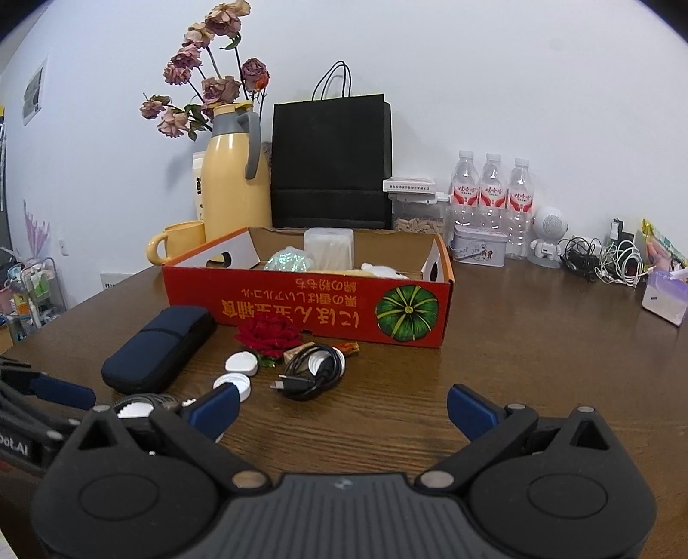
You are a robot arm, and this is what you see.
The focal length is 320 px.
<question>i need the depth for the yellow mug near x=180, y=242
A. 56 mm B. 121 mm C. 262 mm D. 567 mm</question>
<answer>D</answer>
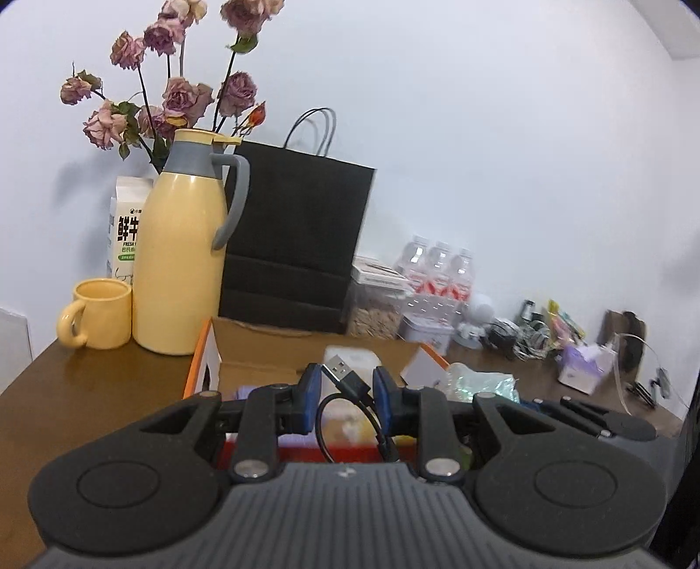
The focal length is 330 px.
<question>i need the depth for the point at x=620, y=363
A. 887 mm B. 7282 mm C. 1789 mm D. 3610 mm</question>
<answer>A</answer>
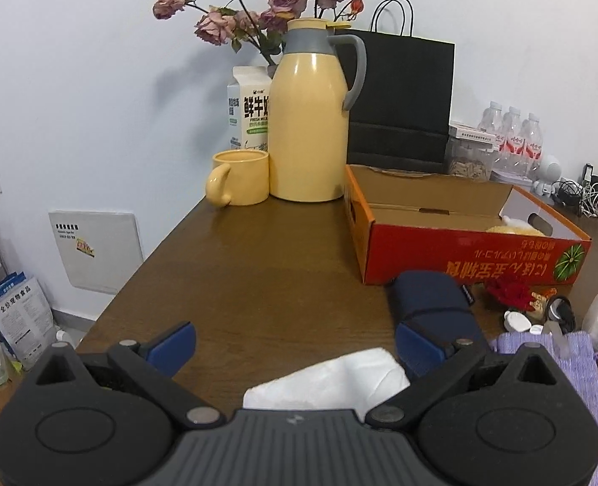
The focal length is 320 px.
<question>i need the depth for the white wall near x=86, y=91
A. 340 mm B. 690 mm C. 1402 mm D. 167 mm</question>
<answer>B</answer>
